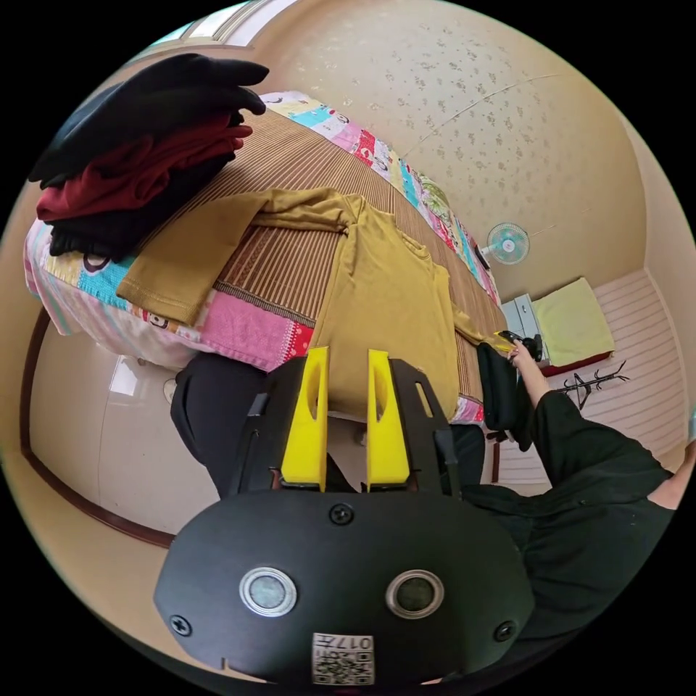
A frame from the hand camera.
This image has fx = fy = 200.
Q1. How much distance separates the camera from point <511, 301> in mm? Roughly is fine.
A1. 2135 mm

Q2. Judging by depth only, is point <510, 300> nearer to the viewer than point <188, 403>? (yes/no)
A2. no

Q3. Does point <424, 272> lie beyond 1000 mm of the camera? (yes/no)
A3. no

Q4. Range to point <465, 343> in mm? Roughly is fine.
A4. 698 mm

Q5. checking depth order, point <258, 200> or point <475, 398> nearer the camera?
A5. point <258, 200>

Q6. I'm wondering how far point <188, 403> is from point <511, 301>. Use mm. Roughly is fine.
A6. 3103 mm

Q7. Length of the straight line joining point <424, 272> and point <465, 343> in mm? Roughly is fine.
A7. 310 mm

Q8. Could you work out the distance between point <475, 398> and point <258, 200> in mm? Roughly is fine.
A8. 814 mm

